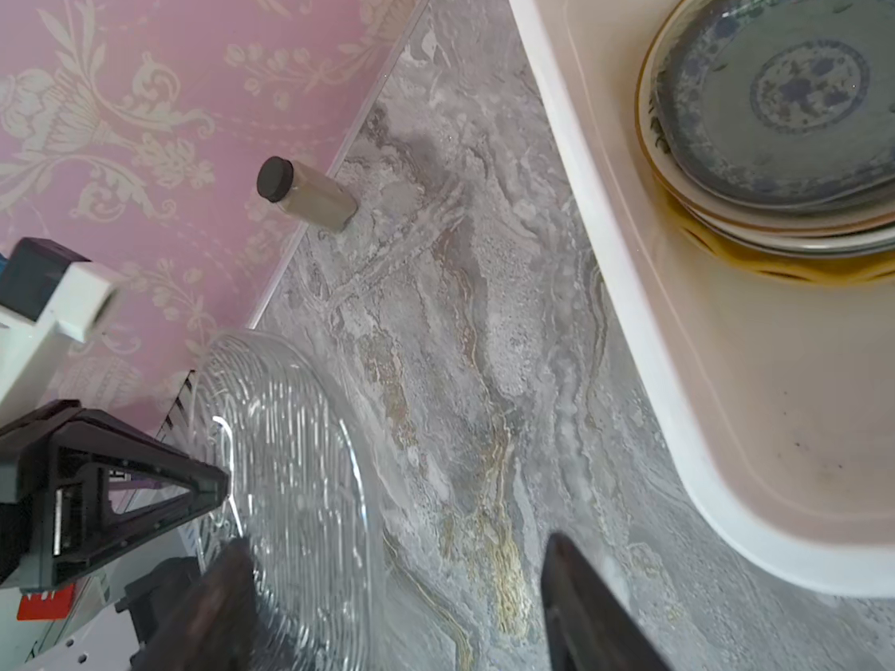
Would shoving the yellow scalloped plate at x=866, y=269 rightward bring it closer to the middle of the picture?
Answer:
no
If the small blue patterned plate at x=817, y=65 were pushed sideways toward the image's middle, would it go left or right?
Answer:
left
